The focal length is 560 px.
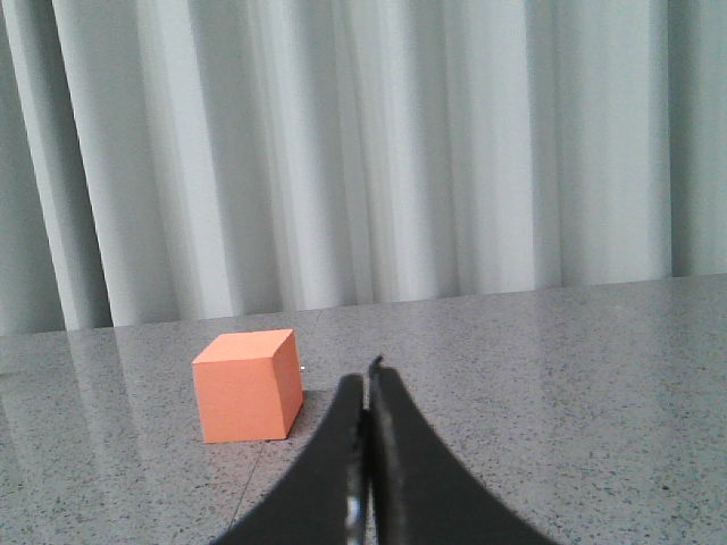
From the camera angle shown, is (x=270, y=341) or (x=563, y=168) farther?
(x=563, y=168)

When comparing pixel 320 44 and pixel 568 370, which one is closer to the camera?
pixel 568 370

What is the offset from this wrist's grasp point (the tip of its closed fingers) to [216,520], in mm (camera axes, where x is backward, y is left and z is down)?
(-200, 83, 114)

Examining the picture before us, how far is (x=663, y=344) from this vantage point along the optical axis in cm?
49.4

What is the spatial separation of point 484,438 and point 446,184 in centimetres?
40.8

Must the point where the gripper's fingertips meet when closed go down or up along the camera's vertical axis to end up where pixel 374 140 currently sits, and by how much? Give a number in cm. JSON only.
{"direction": "up", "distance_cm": 18.2}

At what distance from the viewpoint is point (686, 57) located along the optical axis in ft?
2.218

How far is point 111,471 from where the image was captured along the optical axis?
1.247 feet

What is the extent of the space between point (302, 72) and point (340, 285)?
268mm

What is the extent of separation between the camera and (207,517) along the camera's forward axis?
31.9cm

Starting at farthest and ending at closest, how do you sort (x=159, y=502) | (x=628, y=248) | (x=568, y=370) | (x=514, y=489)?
1. (x=628, y=248)
2. (x=568, y=370)
3. (x=159, y=502)
4. (x=514, y=489)

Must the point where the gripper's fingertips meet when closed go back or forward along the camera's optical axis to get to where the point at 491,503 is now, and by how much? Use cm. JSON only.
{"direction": "back", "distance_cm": 4.8}

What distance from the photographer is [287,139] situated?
0.692 m

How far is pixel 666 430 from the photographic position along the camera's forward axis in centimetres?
35.7

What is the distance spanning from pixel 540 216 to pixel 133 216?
0.521 meters

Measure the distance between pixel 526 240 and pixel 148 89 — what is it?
0.512m

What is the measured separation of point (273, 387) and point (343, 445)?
1.067ft

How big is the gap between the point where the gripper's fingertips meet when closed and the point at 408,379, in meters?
0.370

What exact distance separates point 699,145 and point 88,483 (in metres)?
0.732

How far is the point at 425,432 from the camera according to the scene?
0.287 feet

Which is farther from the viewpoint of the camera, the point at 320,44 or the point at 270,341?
the point at 320,44

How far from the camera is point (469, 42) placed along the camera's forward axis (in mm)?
676

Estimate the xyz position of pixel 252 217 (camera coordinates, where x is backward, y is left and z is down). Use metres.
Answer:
(-0.732, 0.140, -0.055)

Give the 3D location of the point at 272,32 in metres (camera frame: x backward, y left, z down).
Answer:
(-0.667, 0.104, -0.269)

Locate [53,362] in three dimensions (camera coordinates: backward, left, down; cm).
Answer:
(-62.1, 33.7, 11.4)

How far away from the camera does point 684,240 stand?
72.5 centimetres

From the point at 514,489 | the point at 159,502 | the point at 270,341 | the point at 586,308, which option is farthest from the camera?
the point at 586,308
